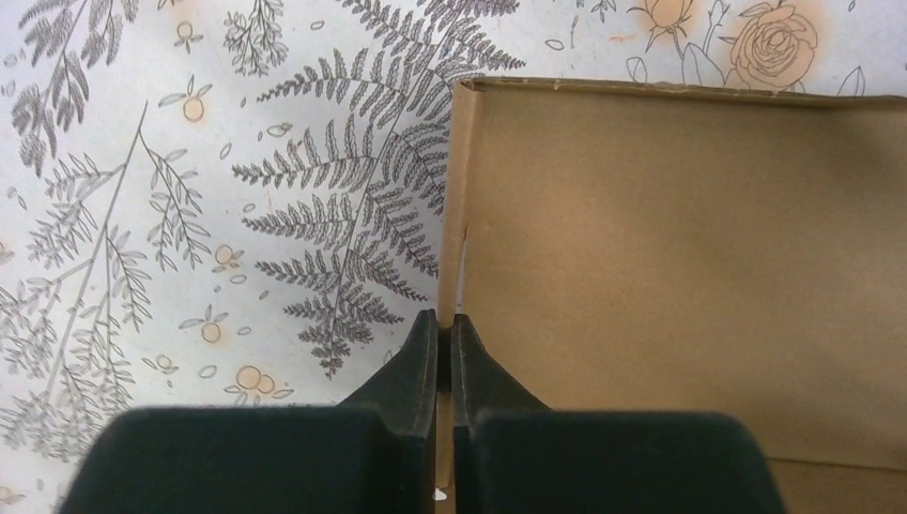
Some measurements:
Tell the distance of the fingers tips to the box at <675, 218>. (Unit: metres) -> approx. 0.082 m
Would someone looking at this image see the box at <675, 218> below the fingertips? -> no
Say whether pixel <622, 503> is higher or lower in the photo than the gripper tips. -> lower
